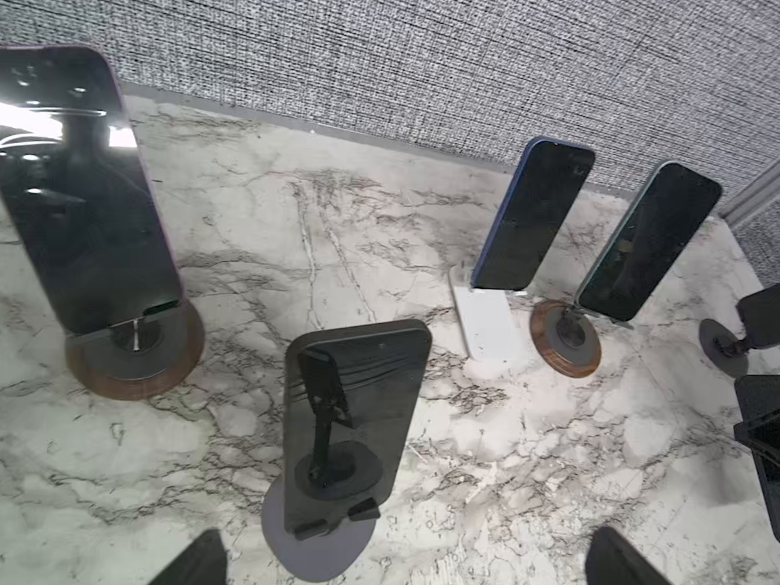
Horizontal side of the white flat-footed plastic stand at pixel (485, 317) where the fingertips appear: left
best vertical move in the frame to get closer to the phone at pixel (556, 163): up
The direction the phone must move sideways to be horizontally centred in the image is left.
